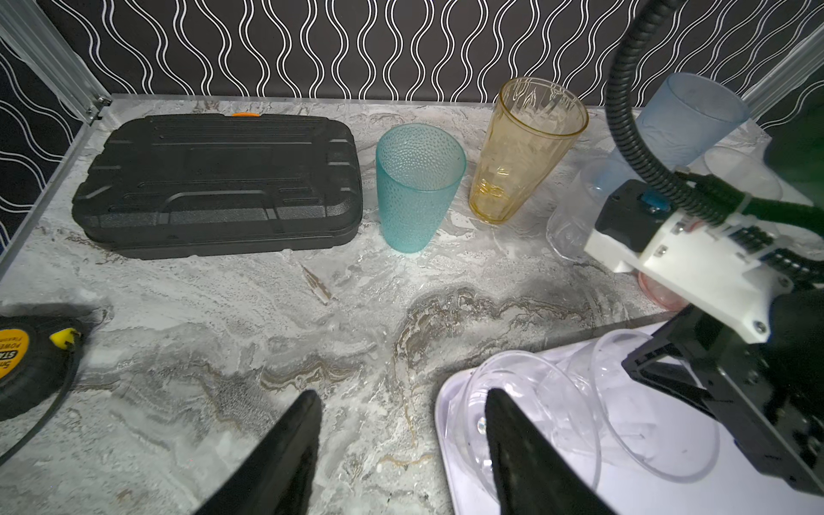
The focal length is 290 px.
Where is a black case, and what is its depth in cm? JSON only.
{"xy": [204, 185], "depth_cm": 26.7}
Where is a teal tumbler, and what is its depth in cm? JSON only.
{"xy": [419, 156], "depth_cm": 28.4}
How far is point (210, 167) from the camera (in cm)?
27.8
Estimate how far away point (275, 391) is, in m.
0.248
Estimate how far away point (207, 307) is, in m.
0.277
